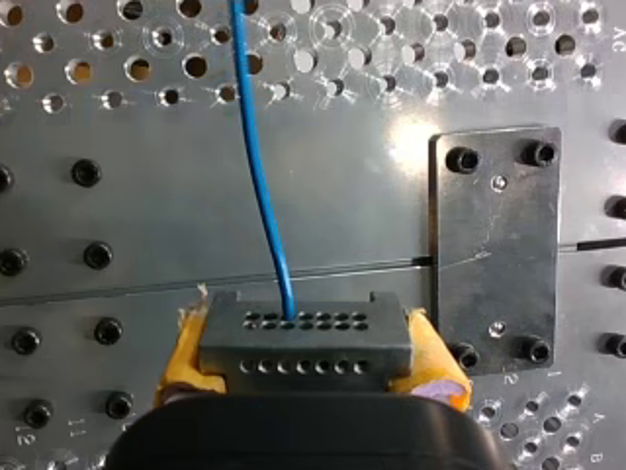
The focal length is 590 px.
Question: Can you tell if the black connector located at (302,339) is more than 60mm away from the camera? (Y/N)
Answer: Y

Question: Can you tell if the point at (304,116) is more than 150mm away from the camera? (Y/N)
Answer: Y

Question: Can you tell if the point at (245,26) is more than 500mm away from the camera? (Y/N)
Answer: N

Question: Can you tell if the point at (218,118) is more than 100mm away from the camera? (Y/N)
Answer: Y

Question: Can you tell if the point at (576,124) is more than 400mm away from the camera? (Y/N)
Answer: N

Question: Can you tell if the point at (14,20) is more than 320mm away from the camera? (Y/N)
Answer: N

